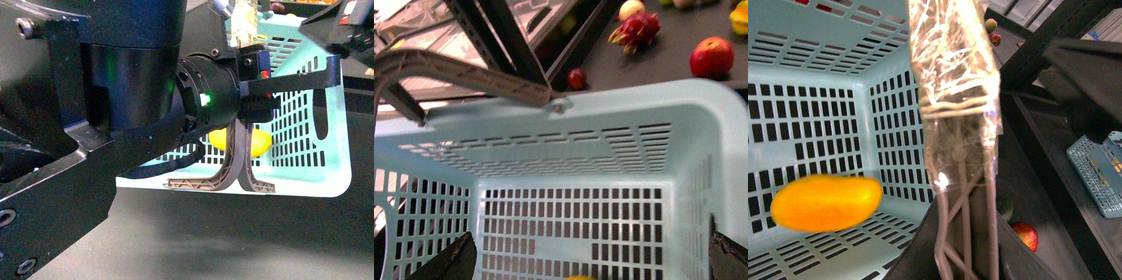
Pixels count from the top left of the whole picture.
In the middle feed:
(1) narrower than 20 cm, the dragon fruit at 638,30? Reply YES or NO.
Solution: YES
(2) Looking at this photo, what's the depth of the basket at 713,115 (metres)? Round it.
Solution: It's 0.18 m away.
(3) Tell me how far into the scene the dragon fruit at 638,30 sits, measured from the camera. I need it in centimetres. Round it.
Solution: Its depth is about 84 cm.
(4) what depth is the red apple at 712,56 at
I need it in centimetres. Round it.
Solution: Estimated at 64 cm.
